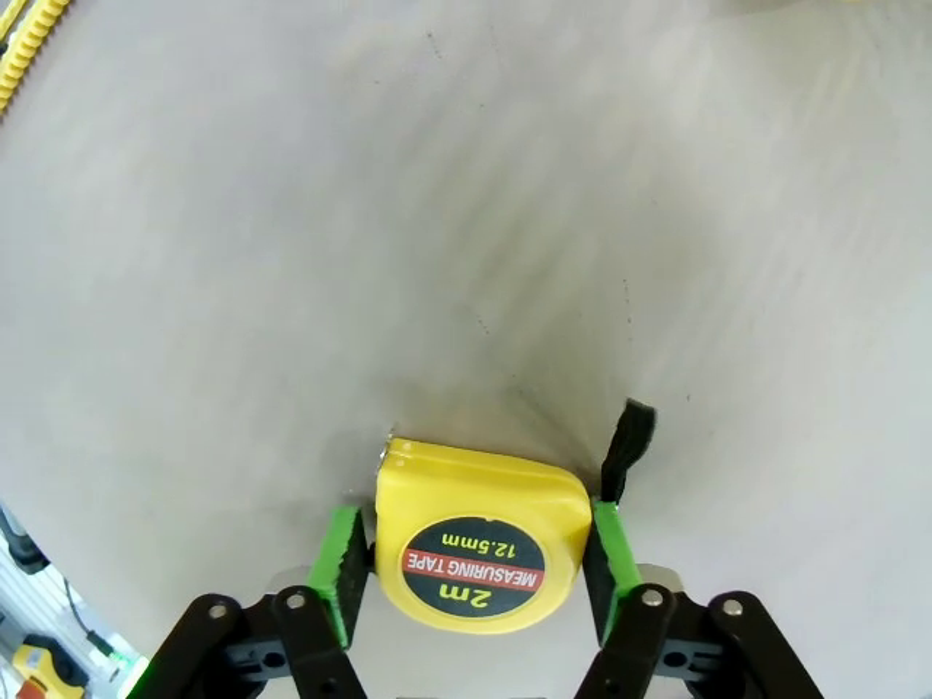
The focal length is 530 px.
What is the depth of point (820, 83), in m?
0.10
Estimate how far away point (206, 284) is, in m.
0.13
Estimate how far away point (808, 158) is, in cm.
11.2
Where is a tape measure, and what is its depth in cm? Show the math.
Location: (481, 532)
Edges: (377, 526), (580, 560)
Size in pixels = sqrt((580 - 377)^2 + (560 - 526)^2) = 206 px
Real size: about 5.4 cm
Distance = focal length * real size / size in pixels = 530 * 5.4 / 206 = 13.9 cm
